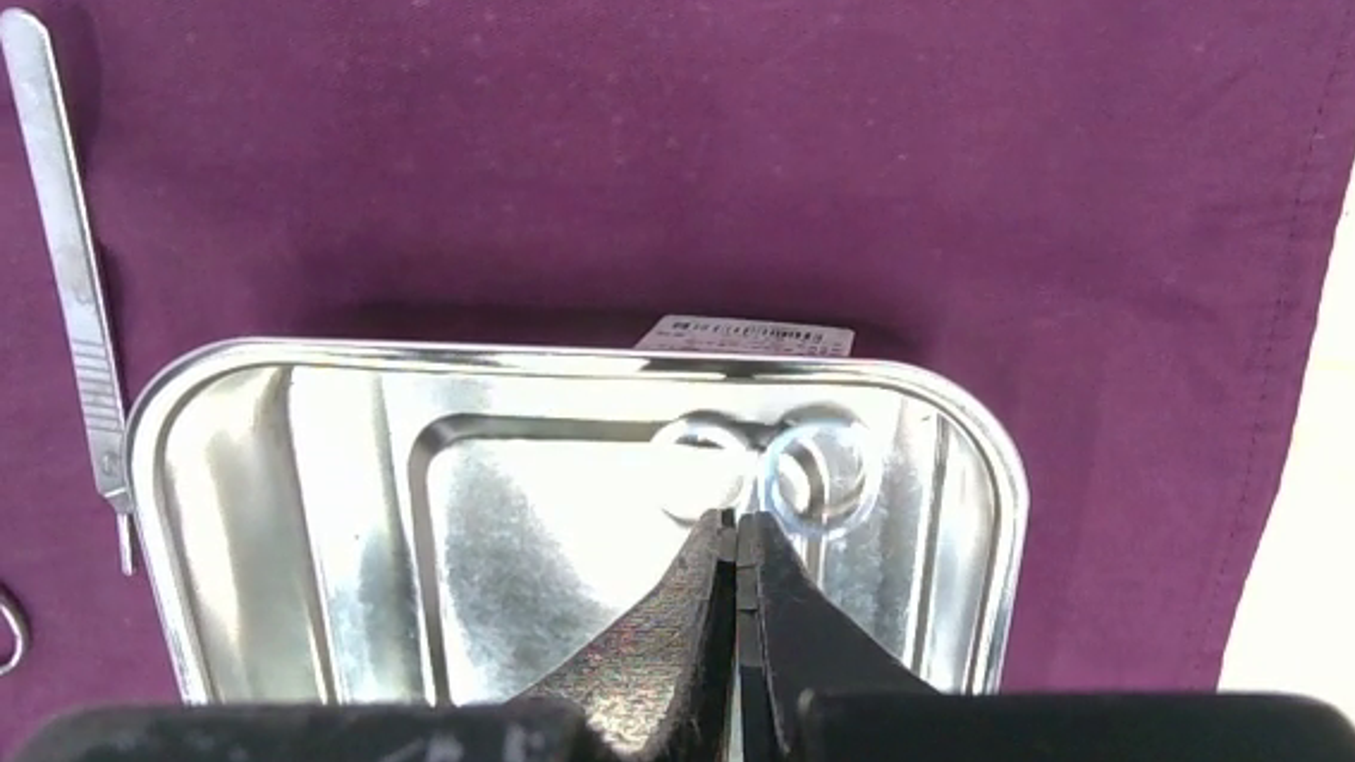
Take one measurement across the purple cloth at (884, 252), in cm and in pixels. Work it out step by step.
Actual span ≈ 25.2 cm
Edges: (106, 252), (1327, 252)
Apparent span = 1327 - 106 = 1221 px
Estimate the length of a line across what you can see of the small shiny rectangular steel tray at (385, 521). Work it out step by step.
Actual span ≈ 15.8 cm
Edges: (138, 519), (1020, 528)
Apparent span = √((1020 - 138)² + (528 - 519)²) = 882 px
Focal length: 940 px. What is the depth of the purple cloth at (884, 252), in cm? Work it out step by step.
Depth = focal length × actual span / apparent span = 940 × 25.2 / 1221 = 19.4 cm
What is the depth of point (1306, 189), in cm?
18.6
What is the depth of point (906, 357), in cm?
20.0
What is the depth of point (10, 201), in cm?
18.8
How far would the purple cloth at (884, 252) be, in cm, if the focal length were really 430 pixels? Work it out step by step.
Depth = focal length × actual span / apparent span = 430 × 25.2 / 1221 = 8.9 cm
